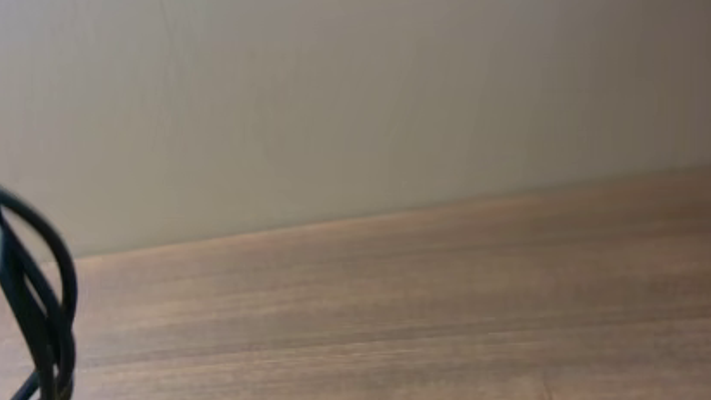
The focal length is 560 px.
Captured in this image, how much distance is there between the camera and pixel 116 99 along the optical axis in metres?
0.603

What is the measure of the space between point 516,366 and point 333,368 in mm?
126

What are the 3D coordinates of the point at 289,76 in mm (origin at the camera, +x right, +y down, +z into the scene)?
(-70, -127, 587)

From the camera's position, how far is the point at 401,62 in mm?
577

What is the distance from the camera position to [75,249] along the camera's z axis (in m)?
0.679

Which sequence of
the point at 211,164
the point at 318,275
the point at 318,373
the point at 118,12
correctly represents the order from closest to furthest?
the point at 318,373 < the point at 318,275 < the point at 118,12 < the point at 211,164

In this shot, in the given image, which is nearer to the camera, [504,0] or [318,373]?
[318,373]

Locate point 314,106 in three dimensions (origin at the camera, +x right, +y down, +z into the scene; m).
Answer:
(-0.044, -0.098, 0.597)

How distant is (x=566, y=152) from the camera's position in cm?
60.5

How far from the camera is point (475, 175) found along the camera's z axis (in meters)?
0.620

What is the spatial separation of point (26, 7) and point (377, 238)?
434mm

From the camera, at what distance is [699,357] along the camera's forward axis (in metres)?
0.349

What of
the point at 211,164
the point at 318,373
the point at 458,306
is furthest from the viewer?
the point at 211,164

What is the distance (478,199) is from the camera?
2.043 ft

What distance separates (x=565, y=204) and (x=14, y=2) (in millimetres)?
599

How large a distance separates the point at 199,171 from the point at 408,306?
306 millimetres

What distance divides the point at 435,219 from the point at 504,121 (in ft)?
0.404

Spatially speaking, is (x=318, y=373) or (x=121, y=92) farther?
(x=121, y=92)

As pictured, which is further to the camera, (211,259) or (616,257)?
(211,259)

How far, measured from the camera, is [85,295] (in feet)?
1.891

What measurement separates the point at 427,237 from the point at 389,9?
224mm

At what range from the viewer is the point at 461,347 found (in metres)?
0.396

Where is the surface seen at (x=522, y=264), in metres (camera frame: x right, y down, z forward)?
(0.141, 0.056, 0.483)
